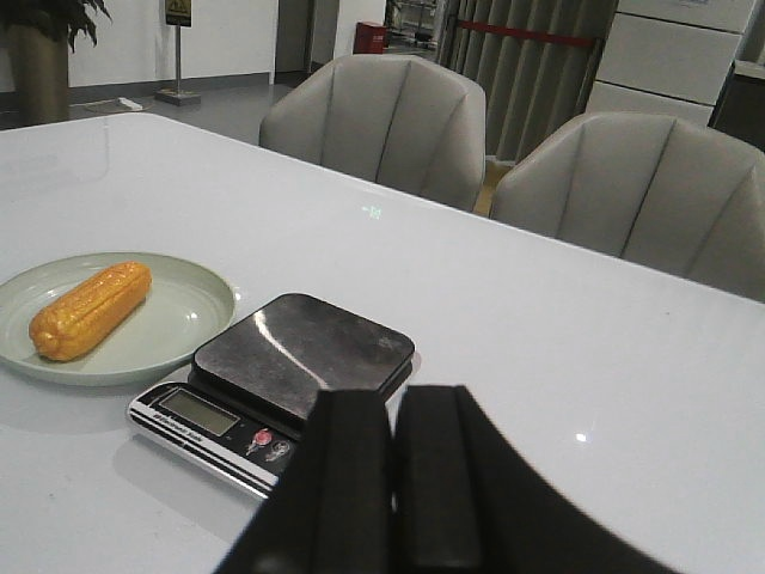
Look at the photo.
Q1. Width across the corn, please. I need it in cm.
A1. 4.6 cm

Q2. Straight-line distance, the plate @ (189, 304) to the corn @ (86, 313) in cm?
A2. 10.7 cm

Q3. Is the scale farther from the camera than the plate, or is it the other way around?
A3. The plate

